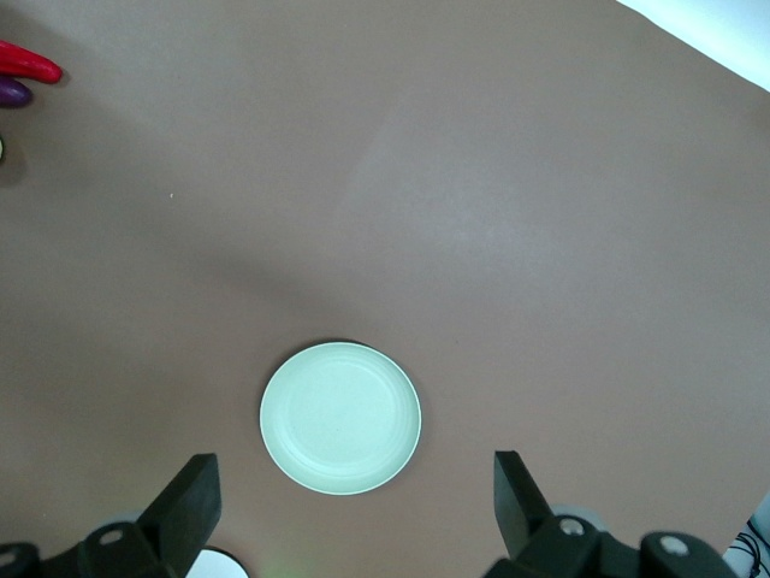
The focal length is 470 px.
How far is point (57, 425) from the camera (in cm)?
67.2
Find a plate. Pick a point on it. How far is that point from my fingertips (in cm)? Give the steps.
Where the fingertips would meet: at (357, 460), depth ≈ 16.4 cm
Plate: at (341, 418), depth ≈ 66.3 cm
Ahead = object depth − fingertip depth = 66.3 − 16.4 = 49.9 cm
Right of the fingertips ≈ -5.6 cm
Down from the fingertips ≈ 12.2 cm
Distance = √(ahead² + right² + down²) = √(49.9² + (-5.6)² + 12.2²) = 51.7 cm
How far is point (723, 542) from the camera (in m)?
0.701
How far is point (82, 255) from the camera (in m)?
0.636
